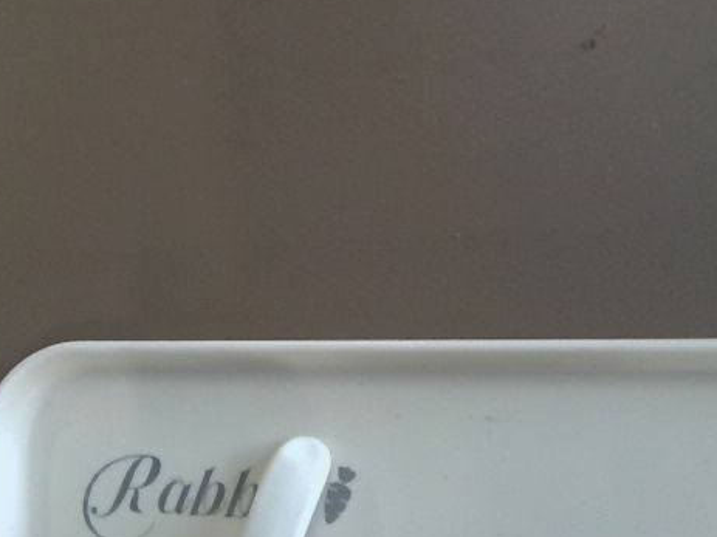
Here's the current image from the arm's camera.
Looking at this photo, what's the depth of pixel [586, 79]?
20.7 centimetres
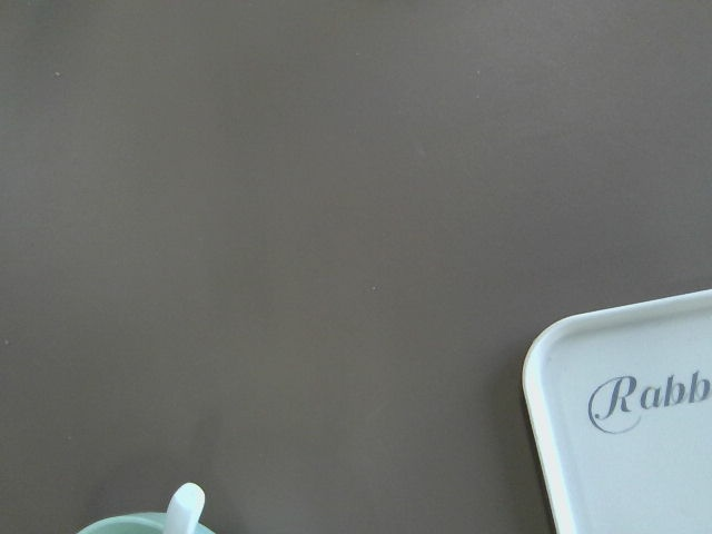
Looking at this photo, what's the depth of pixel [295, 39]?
35.3 centimetres
